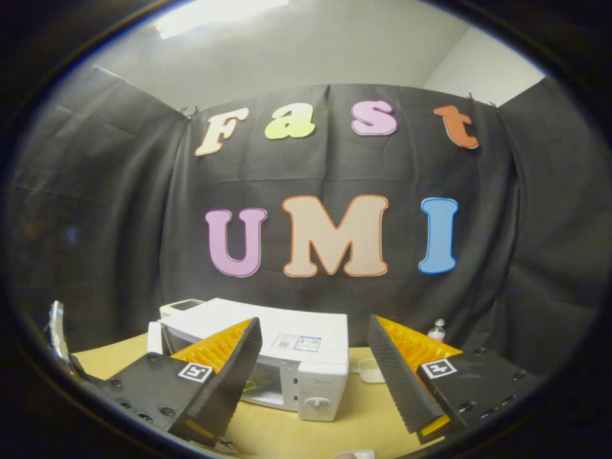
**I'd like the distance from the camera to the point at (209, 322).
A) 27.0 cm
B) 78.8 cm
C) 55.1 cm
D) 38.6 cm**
D)

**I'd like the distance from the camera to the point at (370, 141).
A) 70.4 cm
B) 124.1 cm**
A)

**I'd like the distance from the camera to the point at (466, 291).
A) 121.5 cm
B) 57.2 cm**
B)

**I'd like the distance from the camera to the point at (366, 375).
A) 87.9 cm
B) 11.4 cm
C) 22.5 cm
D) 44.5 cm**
D)

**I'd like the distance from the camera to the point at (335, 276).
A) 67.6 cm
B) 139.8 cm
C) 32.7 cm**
A)

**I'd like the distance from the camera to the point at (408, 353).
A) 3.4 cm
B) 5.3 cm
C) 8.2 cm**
C)

